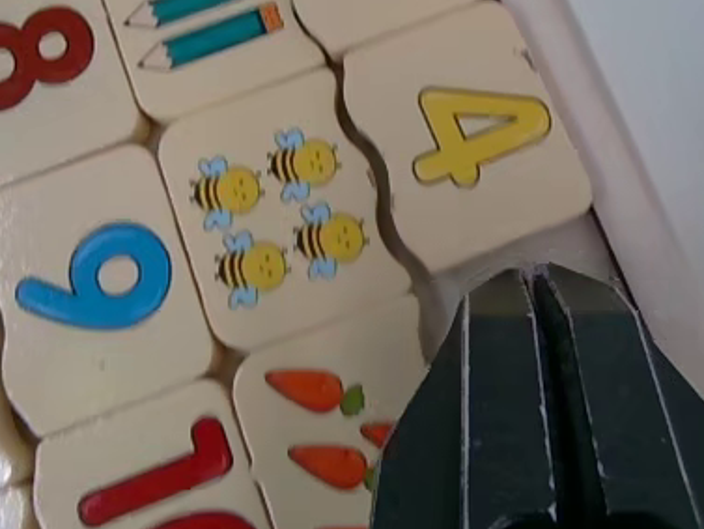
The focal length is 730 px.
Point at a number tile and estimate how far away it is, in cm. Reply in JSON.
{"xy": [79, 260], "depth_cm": 10.0}
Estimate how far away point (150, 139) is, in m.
0.104
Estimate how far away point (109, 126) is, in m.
0.104
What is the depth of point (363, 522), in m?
0.094
